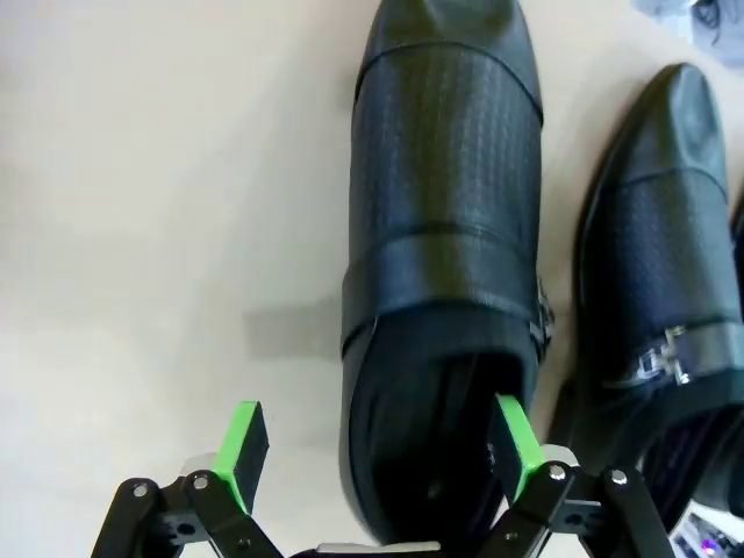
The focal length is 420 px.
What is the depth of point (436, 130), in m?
0.137
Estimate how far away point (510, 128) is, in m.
0.145
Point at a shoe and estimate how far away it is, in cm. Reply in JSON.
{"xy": [448, 316], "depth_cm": 11.7}
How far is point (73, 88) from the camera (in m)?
0.163
